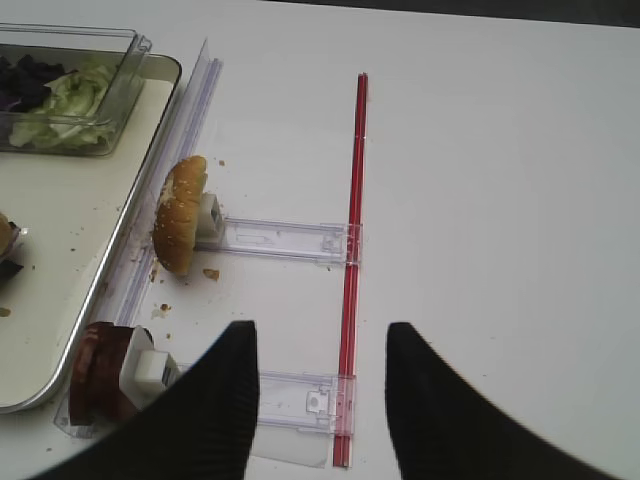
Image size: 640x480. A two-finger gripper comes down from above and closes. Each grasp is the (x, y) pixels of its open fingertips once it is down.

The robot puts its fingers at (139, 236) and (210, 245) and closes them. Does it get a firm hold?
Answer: Yes

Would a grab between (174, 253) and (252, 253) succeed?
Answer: No

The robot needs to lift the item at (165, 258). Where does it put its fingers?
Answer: [[147, 211], [220, 216]]

